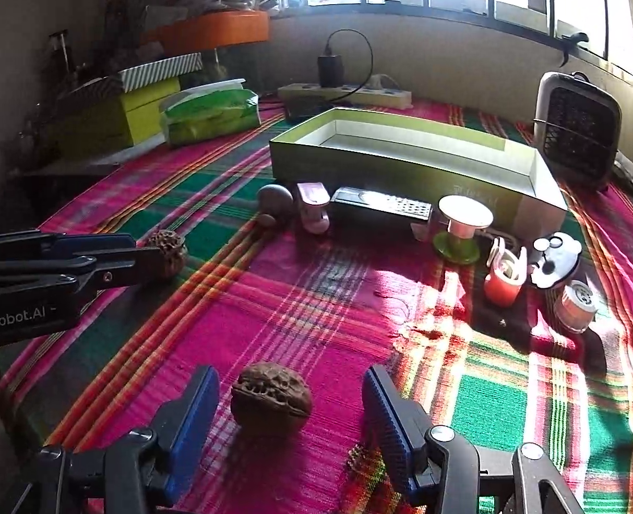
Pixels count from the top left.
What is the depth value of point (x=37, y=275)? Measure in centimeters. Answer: 8.2
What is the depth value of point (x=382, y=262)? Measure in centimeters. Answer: 18.8
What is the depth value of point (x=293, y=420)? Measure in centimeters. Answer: 10.0
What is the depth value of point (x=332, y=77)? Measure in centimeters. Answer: 55.1
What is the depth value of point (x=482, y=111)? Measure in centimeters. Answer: 57.1
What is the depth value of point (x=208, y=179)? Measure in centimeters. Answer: 30.0
